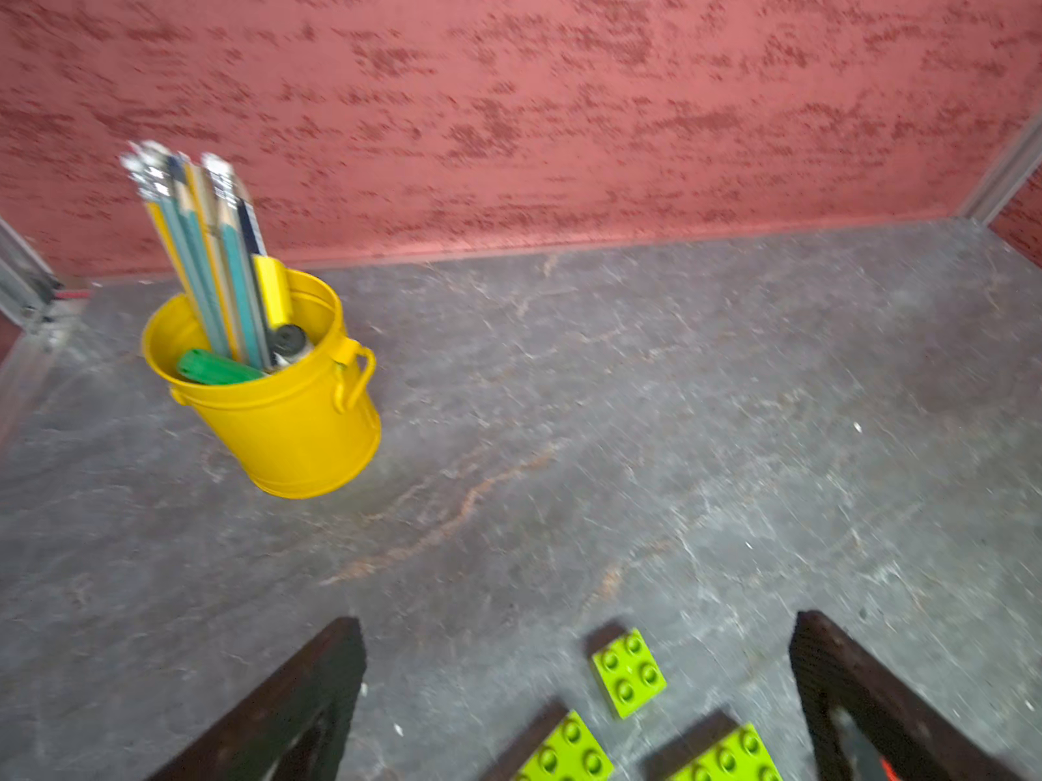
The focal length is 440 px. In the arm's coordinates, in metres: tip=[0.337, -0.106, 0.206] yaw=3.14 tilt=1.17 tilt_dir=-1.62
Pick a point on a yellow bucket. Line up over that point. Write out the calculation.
Yellow bucket: pixel (296, 427)
Where the gripper would land: (538, 726)
Error right in the image ≈ -0.153 m
Error up in the image ≈ 0.128 m
Image right, in the arm's axes = (cos(yaw), sin(yaw)) = (cos(3.14), sin(3.14)) = (-1.000, 0.002)
Image up, in the arm's axes = (-sin(yaw), cos(yaw)) = (-0.002, -1.000)
Move = error right × image right + error up × image up = -0.153 × (-1.000, 0.002) + 0.128 × (-0.002, -1.000) = (0.153, -0.128) m
Goal = tip + move = (0.337, -0.106) + (0.153, -0.128) = (0.490, -0.234) m
Length of the move = √(0.153² + (-0.128)²) = 0.199 m
Already lined up (within 0.02 m)? 0.199 ≥ 0.02, so no
